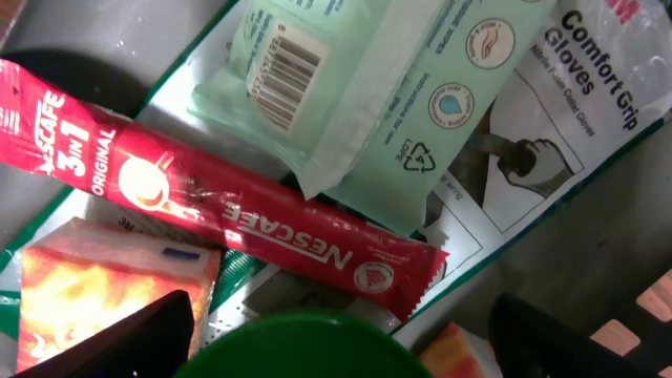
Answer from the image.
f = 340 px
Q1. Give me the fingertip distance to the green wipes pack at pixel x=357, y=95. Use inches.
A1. 2.4 in

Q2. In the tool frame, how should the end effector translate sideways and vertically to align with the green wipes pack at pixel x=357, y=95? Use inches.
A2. Right: 0.3 in, up: 2.1 in

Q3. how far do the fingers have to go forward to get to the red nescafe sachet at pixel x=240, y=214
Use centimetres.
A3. 2.9 cm

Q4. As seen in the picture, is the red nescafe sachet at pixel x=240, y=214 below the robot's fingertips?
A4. No

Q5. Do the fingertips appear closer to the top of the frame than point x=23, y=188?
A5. No

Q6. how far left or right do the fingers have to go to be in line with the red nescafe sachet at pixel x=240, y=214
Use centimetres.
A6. Left: 3.2 cm

